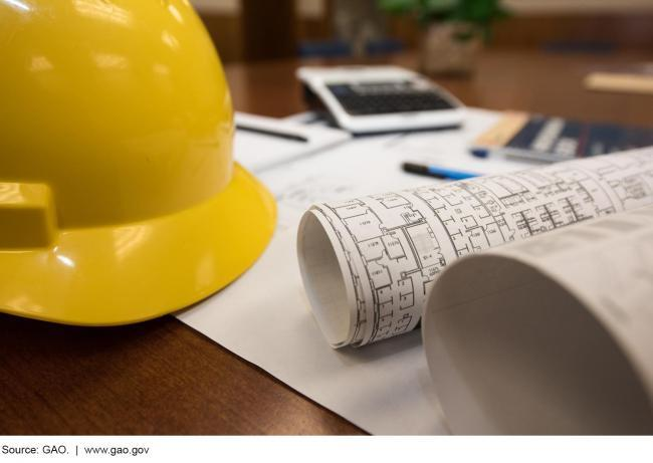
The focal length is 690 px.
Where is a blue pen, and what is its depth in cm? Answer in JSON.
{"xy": [437, 172], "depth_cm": 57.3}
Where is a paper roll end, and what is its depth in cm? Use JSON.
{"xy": [324, 279], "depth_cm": 40.4}
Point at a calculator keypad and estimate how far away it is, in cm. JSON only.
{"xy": [388, 97], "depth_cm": 75.2}
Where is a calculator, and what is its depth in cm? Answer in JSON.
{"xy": [380, 98], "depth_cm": 75.0}
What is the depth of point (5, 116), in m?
0.380
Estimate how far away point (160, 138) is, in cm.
41.8
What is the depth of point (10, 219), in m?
0.385
